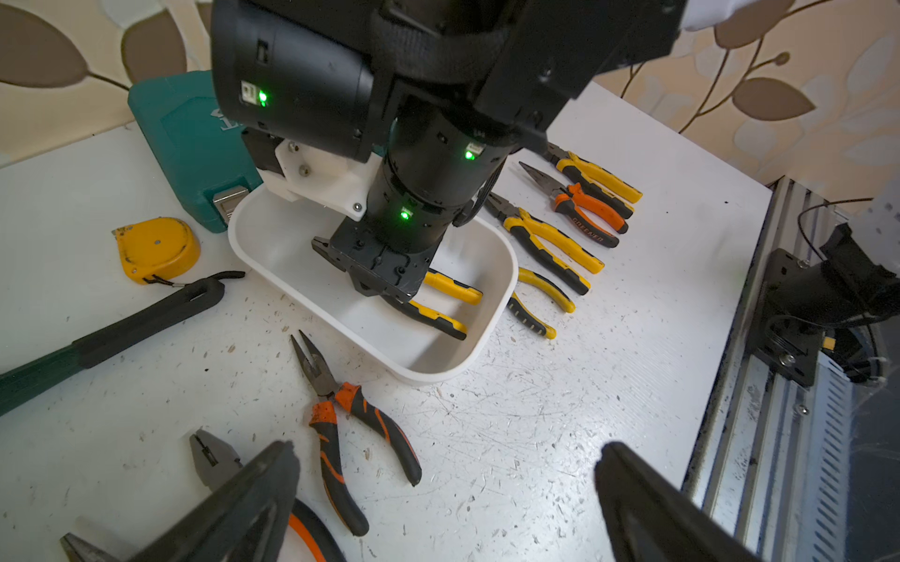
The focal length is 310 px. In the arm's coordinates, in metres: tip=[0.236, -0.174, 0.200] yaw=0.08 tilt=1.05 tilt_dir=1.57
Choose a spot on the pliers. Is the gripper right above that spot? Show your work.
Pliers: at (526, 227)
Going straight down, the gripper lands at: (416, 479)
Offset right in the image ~ 0.120 m
Offset up in the image ~ 0.250 m
Image right, in the arm's axes = (cos(yaw), sin(yaw)) = (cos(0.08), sin(0.08)) = (0.997, 0.080)
Image up, in the arm's axes = (-sin(yaw), cos(yaw)) = (-0.080, 0.997)
Move = offset right * image right + offset up * image up = 0.120 * (0.997, 0.080) + 0.250 * (-0.080, 0.997) = (0.100, 0.259) m
Goal = tip + move = (0.236, -0.174) + (0.100, 0.259) = (0.336, 0.085) m
Distance to move = sqrt(0.100**2 + 0.259**2) = 0.278 m
Lined up (within 0.02 m)? 0.278 >= 0.02, so no
